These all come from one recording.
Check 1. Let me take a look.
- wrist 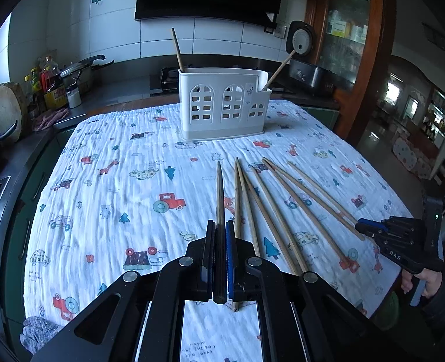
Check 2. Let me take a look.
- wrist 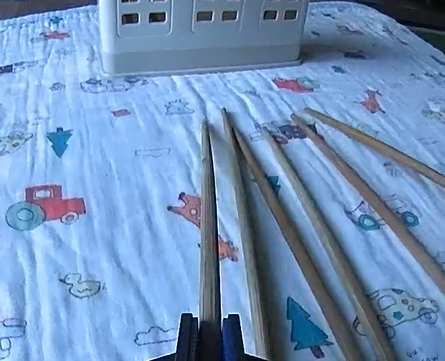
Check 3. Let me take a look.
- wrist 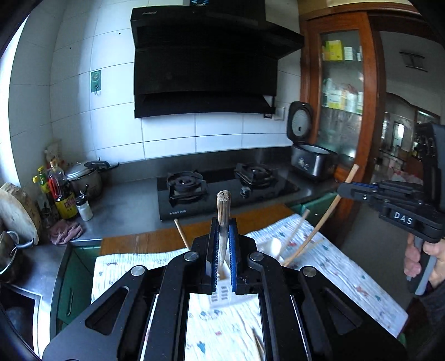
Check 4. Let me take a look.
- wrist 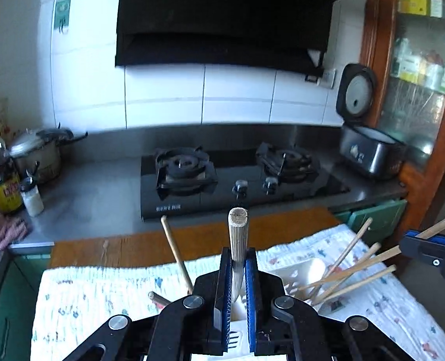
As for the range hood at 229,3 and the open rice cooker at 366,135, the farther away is the open rice cooker.
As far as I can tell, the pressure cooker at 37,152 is 26.4 in from the camera.
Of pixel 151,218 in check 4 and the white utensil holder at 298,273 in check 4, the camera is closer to the white utensil holder at 298,273 in check 4.
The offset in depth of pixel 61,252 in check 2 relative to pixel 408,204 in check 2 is -2.2 in.
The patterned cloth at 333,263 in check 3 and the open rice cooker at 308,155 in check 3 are 28.1 in apart.
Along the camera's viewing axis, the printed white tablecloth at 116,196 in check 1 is 9.5 in out.
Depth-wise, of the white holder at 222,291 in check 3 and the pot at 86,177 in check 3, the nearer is the white holder.
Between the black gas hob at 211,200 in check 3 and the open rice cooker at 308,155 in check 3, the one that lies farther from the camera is the open rice cooker.
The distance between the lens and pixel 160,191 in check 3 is 33.9 in.
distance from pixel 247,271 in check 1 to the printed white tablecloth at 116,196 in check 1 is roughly 9.5 in
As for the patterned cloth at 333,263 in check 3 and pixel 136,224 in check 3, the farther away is pixel 136,224 in check 3.
